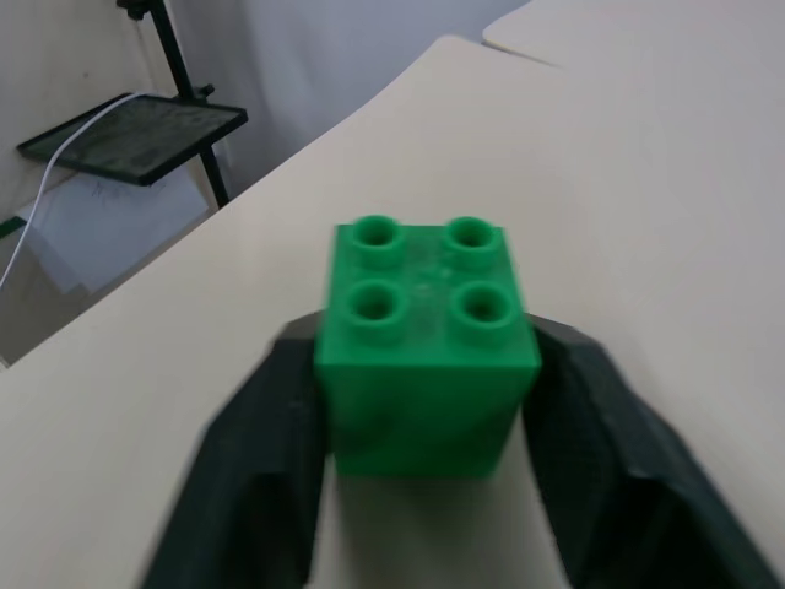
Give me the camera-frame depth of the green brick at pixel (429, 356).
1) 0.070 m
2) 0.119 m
1
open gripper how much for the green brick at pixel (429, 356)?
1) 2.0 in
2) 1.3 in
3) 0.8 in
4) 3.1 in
2
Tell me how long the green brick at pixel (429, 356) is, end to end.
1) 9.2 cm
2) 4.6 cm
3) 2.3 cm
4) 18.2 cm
2
